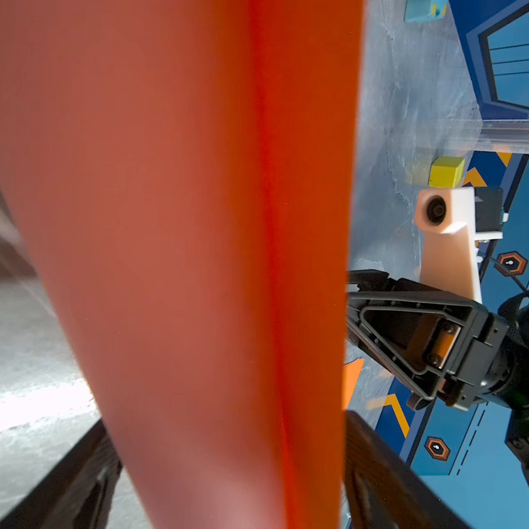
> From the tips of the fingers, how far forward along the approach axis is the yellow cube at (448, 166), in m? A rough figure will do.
roughly 0.33 metres
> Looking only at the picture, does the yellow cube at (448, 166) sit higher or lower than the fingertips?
higher
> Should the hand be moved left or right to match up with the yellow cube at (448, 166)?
right
